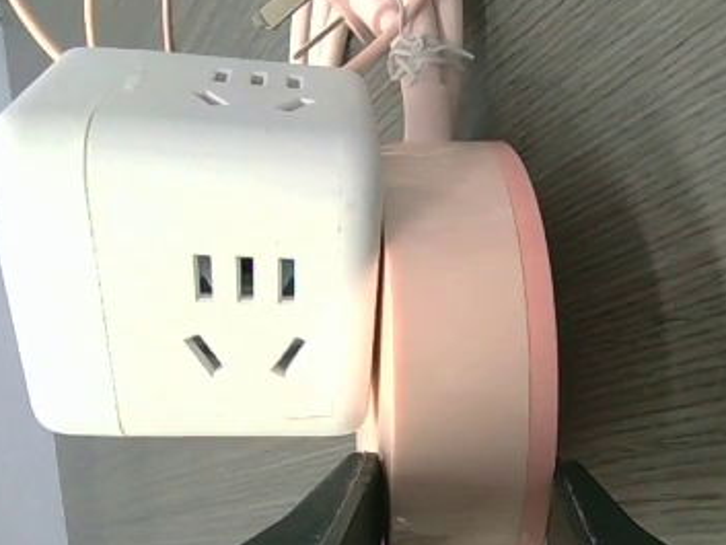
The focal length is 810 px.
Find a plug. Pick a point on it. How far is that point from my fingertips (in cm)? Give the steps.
Where the fingertips would meet: at (467, 480), depth ≈ 14.9 cm
Plug: at (184, 200), depth ≈ 11.4 cm
Forward = object depth − fingertip depth = 11.4 − 14.9 = -3.5 cm
Right of the fingertips ≈ -4.0 cm
Down from the fingertips ≈ -4.4 cm
Straight-line distance = √(forward² + right² + down²) = √((-3.5)² + (-4.0)² + (-4.4)²) = 6.9 cm
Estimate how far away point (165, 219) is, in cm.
11.5
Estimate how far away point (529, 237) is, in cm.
13.5
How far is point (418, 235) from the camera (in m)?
0.131
